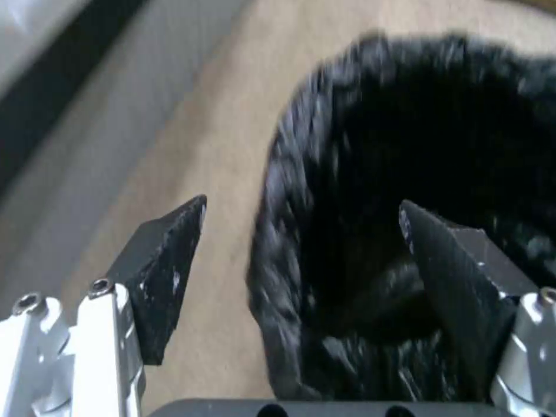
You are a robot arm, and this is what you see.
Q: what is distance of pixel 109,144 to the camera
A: 388 millimeters.
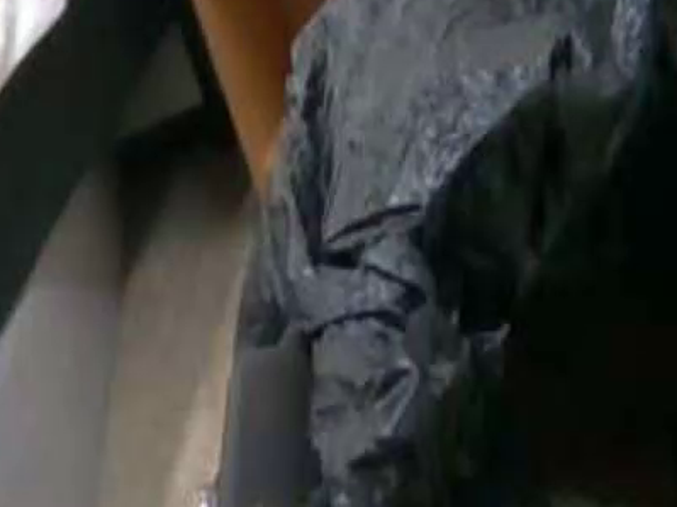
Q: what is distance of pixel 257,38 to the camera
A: 991 millimeters.
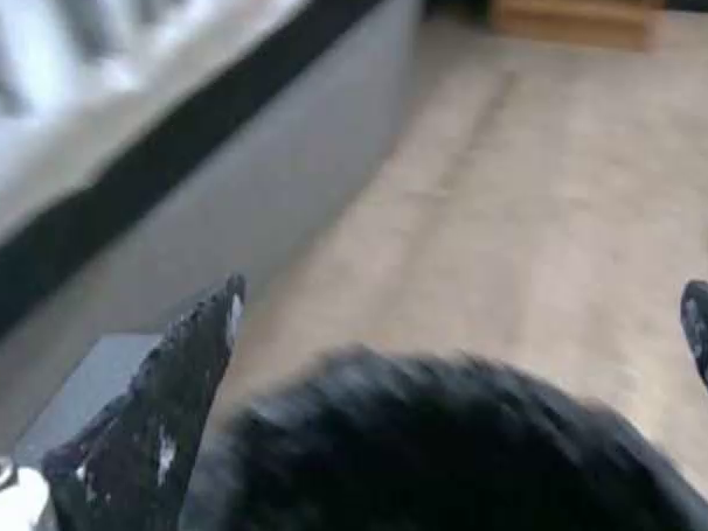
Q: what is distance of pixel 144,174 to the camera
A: 532 millimeters.
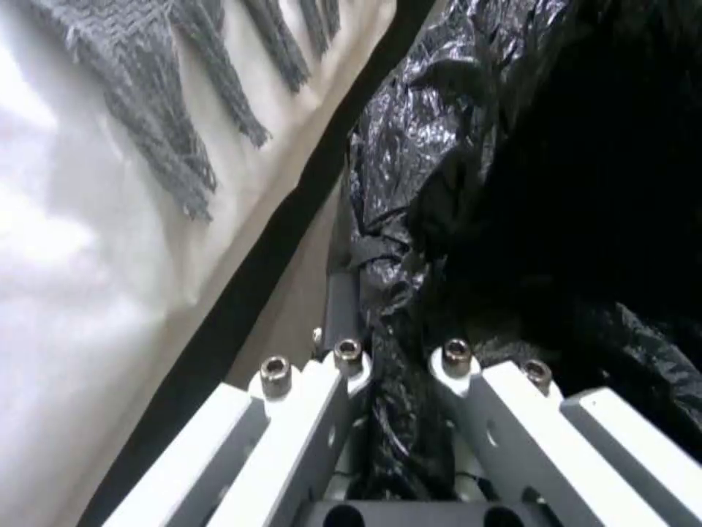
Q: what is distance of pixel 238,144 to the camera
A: 260 millimeters.
